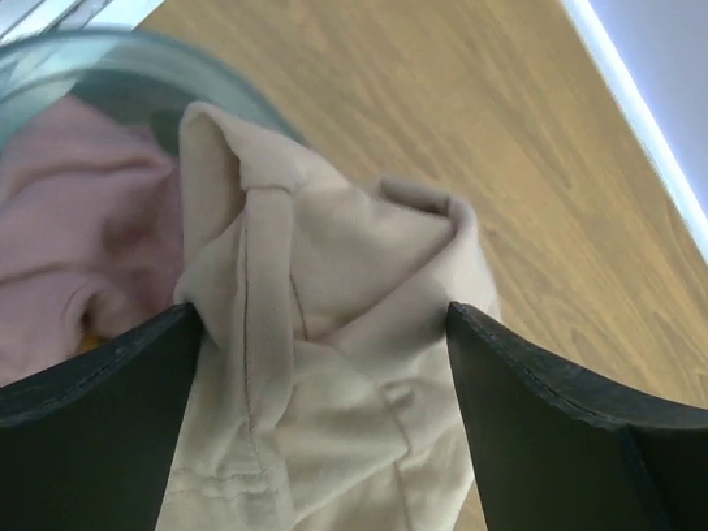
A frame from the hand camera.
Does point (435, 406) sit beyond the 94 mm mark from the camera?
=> yes
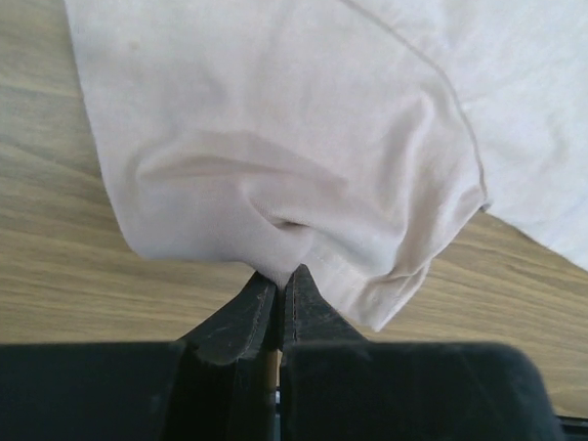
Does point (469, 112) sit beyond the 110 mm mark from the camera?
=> yes
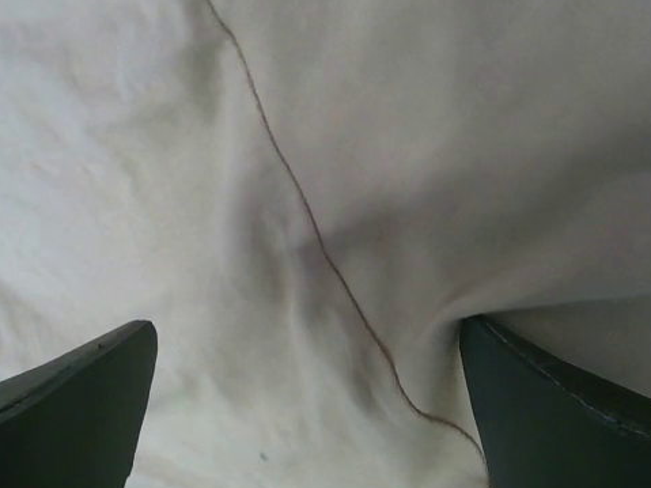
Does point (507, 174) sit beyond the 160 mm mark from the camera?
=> no
